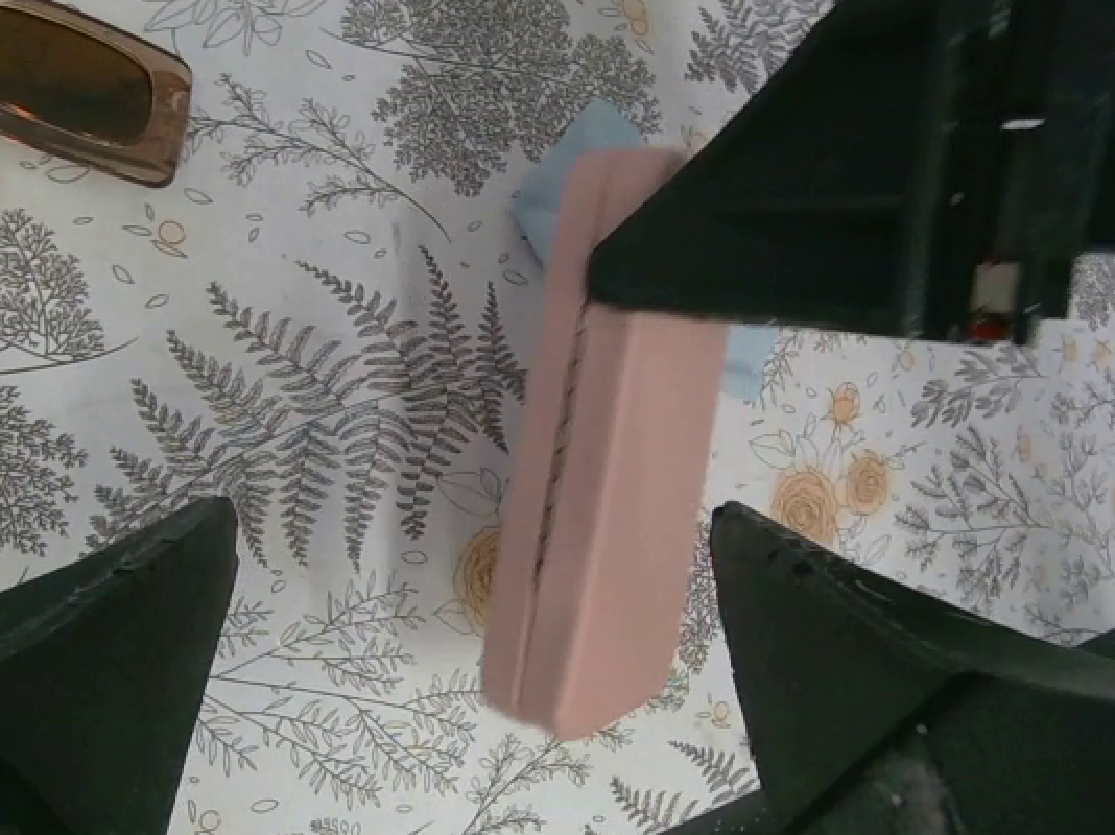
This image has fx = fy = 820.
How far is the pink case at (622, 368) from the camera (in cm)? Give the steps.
Actual size ≈ 14.8 cm
Edge pixels: (565, 738), (656, 150)
Size in the image = √((656 - 565)² + (738 - 150)²) = 595 px
Distance from the camera = focal length × actual size / size in the image = 820 × 14.8 / 595 = 20.4 cm
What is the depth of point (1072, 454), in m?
0.441
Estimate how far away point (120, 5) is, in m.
0.241
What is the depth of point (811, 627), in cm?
10.4
